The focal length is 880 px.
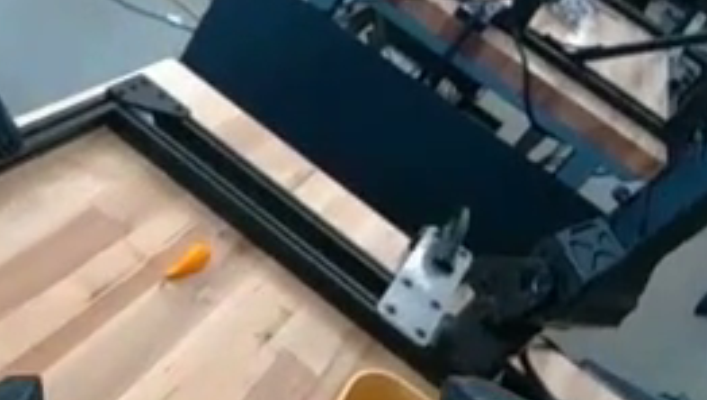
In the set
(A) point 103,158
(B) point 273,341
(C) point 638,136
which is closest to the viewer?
(B) point 273,341

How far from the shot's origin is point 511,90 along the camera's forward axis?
1.69 m

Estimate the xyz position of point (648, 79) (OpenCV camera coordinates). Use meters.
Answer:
(0.582, -0.239, 1.956)

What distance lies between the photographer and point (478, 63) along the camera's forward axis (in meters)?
1.70

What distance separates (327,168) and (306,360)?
3.845 ft

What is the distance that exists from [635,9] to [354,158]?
0.93 meters

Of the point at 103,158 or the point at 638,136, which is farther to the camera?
the point at 638,136

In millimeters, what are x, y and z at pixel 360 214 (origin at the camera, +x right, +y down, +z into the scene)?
(3, 15, 873)

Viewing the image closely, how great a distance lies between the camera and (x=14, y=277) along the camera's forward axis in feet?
1.80

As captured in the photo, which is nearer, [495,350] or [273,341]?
[273,341]

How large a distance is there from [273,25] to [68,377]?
4.271 ft

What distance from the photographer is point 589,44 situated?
1906mm

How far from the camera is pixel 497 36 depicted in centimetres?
171.5

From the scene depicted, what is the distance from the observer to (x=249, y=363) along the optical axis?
2.039 ft

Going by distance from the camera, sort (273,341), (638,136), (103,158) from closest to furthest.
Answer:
(273,341) → (103,158) → (638,136)

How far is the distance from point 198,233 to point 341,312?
13.5 cm

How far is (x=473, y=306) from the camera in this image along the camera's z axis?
737 millimetres

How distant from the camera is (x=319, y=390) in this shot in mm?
642

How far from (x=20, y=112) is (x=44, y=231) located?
1.74 meters

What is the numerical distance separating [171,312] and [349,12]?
1.22 meters

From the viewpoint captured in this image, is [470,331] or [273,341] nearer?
[273,341]

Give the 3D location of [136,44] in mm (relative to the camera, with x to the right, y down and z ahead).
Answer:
(-711, -509, 2821)

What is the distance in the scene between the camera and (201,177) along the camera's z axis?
74.7cm
